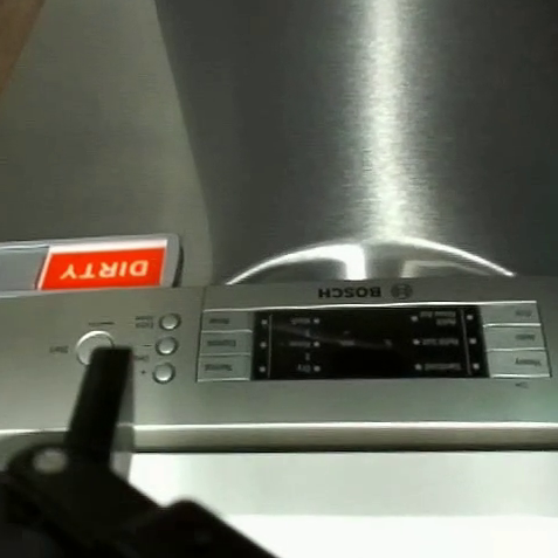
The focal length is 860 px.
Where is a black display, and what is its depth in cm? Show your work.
Location: (316, 342)
Edge pixels: (252, 345), (481, 341)
Size in pixels = √((481 - 252)² + (345 - 341)²) = 229 px
Actual size ≈ 11.9 cm
Distance from the camera = focal length · actual size / size in pixels = 860 · 11.9 / 229 = 44.7 cm
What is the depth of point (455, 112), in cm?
60.9
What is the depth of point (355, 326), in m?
0.460
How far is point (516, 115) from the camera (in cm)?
59.7
